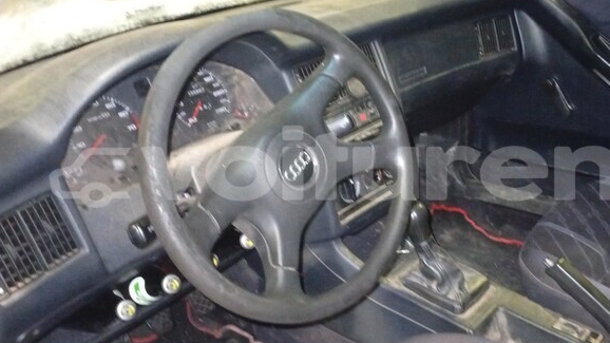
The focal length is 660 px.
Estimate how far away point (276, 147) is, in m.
0.773
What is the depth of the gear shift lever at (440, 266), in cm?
123.4
